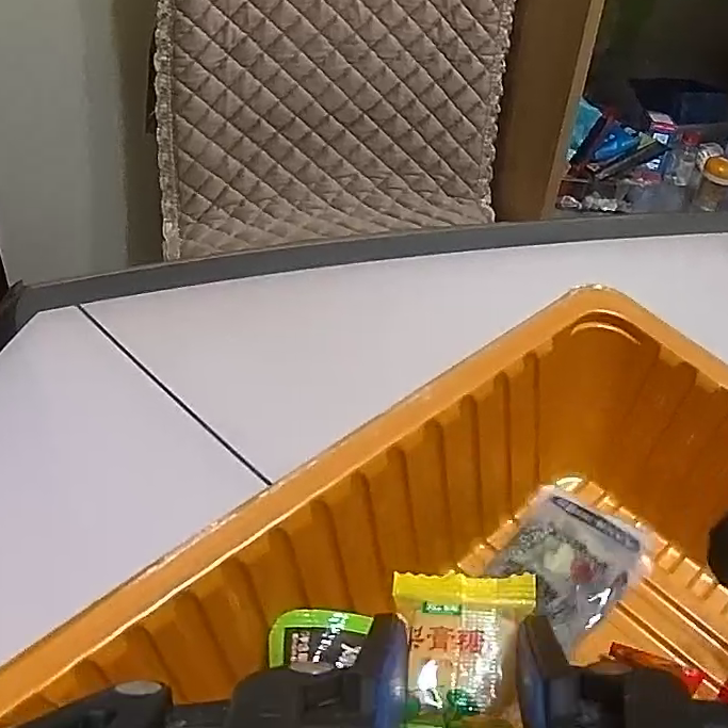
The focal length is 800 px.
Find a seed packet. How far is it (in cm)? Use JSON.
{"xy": [582, 555], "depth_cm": 26.2}
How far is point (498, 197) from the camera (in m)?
1.05
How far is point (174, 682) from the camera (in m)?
0.20
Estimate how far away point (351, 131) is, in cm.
93.4
